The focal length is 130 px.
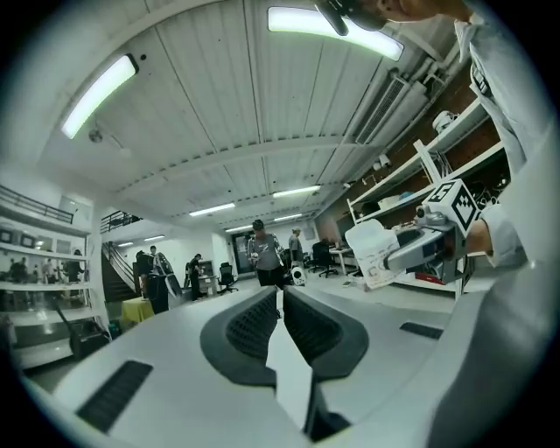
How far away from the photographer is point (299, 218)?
19.018 ft

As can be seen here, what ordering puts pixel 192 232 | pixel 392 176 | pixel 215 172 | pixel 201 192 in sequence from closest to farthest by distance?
pixel 392 176 → pixel 215 172 → pixel 201 192 → pixel 192 232

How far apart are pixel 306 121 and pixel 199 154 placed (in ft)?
6.21

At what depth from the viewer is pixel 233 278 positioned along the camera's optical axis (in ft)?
15.84

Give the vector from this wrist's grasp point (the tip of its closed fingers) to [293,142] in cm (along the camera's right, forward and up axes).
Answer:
(23.6, 203.6, 143.9)

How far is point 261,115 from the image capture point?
1.61 metres

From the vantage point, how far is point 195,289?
3.90 metres

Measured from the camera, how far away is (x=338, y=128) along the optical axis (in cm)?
204.2

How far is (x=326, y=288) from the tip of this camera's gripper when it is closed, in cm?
383.5

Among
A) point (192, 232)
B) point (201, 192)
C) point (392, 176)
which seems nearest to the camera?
point (392, 176)

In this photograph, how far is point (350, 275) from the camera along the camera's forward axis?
9.991ft

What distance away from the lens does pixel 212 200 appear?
3.74 metres

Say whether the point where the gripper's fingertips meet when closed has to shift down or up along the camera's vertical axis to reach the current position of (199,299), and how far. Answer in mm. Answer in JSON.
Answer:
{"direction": "down", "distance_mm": 2690}

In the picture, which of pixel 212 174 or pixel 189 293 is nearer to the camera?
pixel 212 174

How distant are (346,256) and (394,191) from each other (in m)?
3.34

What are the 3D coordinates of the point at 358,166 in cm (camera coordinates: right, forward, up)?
(231.9, 345.2, 159.8)

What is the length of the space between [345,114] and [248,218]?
4.85m

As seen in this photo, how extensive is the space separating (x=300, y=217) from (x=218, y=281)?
4293 millimetres

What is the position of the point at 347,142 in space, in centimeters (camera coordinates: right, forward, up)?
(133.3, 222.8, 154.2)

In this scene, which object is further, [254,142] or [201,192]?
[201,192]

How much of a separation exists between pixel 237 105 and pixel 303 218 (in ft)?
16.19

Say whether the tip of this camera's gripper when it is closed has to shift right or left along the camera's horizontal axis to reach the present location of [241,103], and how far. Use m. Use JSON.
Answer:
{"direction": "left", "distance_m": 0.493}

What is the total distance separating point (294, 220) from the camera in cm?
577.1

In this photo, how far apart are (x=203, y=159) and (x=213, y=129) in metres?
0.60

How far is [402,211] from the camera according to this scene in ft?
7.48

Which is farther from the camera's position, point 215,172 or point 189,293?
point 189,293

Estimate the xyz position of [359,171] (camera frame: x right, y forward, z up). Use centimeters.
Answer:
(238.0, 352.6, 146.5)
